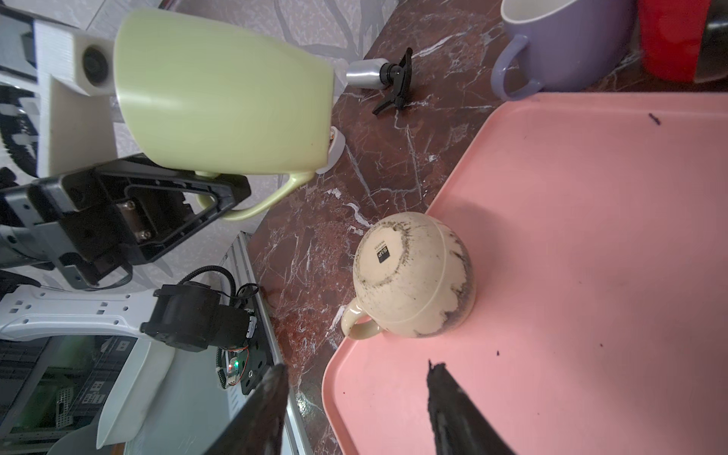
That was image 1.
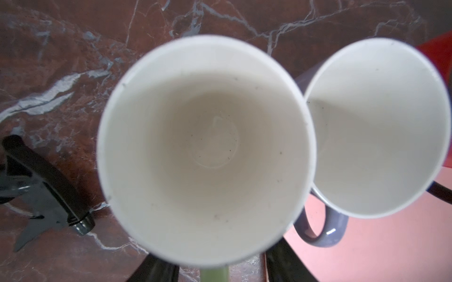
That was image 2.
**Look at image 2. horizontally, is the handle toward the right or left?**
right

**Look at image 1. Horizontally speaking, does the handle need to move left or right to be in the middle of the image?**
left

